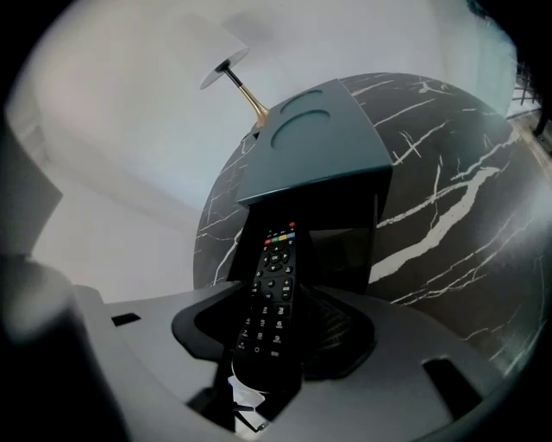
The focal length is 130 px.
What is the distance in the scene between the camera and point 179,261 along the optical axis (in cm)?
101.7

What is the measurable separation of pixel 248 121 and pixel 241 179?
30.9 centimetres

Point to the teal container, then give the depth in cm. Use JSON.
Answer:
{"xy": [314, 142], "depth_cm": 11.3}

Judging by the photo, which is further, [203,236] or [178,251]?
[178,251]

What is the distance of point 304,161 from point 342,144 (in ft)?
0.116

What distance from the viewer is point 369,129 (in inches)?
3.26

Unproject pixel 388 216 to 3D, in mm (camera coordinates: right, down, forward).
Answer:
(114, -3, 109)

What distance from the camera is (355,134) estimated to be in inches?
3.51

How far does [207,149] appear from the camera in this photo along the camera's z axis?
1.694ft

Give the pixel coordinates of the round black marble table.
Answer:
[449,216]

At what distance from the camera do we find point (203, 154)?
21.06 inches

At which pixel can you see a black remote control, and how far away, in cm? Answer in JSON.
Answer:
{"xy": [276, 284], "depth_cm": 9.8}

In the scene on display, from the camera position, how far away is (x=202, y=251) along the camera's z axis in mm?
283

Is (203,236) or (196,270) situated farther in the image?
(203,236)

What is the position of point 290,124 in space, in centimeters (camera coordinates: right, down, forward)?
(1.9, -12.9, 15.6)

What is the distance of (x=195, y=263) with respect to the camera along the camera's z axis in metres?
0.281

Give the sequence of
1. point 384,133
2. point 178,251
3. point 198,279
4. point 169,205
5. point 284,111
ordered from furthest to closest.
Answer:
point 178,251 → point 169,205 → point 198,279 → point 284,111 → point 384,133

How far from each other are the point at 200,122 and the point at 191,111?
57 millimetres

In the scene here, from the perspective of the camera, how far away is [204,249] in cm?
27.7
